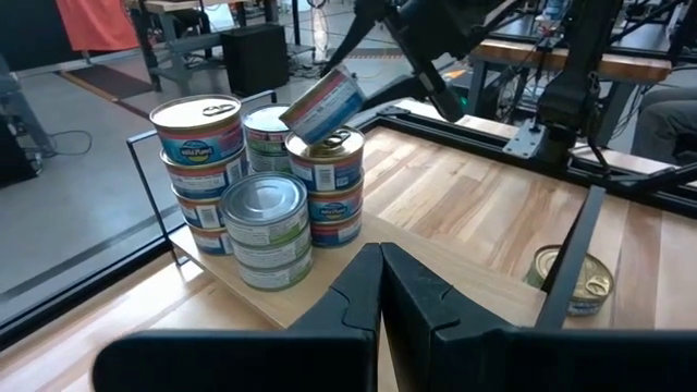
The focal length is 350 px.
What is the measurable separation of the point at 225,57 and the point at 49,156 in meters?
1.59

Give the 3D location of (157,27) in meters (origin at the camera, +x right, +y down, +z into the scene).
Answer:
(-1.807, -1.600, 3.262)

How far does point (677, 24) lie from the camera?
1341 millimetres

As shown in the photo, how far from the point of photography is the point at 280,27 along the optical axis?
3344mm

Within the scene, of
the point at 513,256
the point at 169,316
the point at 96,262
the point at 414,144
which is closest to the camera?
the point at 169,316

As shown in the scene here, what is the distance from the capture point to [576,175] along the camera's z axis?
61.2 cm

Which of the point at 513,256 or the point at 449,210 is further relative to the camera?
the point at 449,210

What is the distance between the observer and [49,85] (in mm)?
3515

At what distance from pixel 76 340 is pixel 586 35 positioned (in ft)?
2.54

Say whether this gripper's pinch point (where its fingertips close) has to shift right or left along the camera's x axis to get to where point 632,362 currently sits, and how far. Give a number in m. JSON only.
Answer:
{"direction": "right", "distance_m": 0.019}

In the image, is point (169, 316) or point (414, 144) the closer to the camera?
point (169, 316)

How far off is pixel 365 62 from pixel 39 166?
326.3 centimetres

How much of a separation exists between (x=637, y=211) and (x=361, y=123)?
1.746 ft

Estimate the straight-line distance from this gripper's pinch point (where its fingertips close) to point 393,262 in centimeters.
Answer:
2.1

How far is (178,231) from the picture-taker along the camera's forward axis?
45.6cm

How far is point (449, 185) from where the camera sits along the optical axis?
616mm

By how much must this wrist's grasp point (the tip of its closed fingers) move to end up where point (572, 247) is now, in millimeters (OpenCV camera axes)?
(137, 13, 123)

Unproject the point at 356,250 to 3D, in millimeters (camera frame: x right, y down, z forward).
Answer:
(7, 62, 420)

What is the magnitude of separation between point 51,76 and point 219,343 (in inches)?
199.51

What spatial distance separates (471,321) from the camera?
60 millimetres

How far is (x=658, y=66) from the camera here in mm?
1246

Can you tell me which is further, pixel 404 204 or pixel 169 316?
pixel 404 204

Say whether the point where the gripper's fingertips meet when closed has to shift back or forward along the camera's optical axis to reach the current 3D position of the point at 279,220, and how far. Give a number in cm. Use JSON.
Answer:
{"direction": "forward", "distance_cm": 21.6}

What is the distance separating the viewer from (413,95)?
13.16 inches

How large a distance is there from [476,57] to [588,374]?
5.876 feet

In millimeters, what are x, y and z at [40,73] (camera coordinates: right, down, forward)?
(-3293, -1334, 3708)

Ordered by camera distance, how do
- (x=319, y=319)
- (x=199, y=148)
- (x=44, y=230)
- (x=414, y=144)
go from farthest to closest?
(x=44, y=230)
(x=414, y=144)
(x=199, y=148)
(x=319, y=319)
